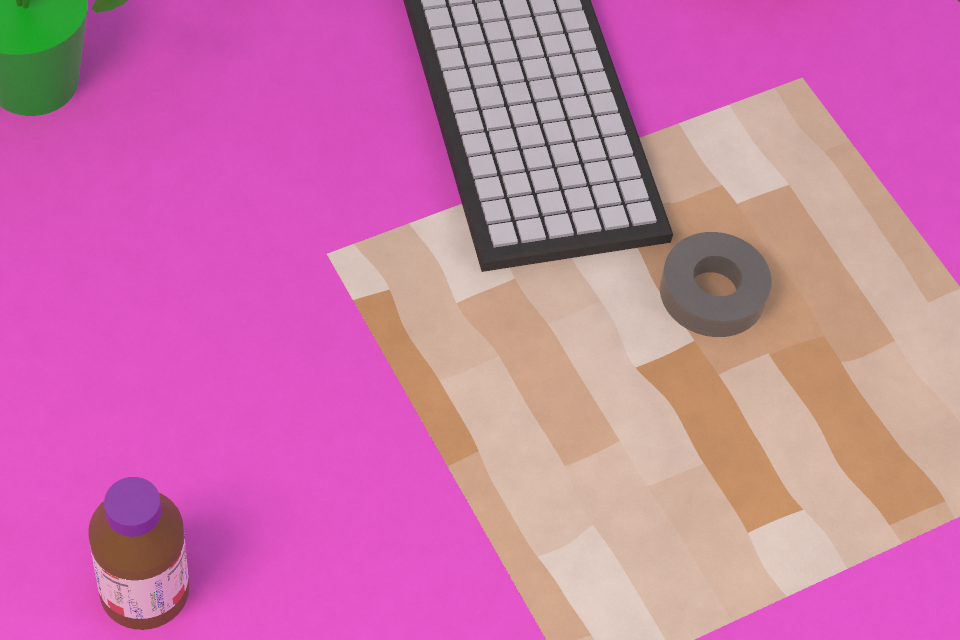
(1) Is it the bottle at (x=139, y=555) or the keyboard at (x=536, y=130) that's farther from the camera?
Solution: The keyboard.
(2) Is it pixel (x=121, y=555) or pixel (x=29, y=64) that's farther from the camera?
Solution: Pixel (x=29, y=64).
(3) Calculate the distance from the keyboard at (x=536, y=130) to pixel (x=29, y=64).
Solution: About 34 cm.
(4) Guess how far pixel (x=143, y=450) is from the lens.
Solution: About 125 cm.
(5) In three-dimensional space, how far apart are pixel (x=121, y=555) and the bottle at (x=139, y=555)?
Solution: About 1 cm.
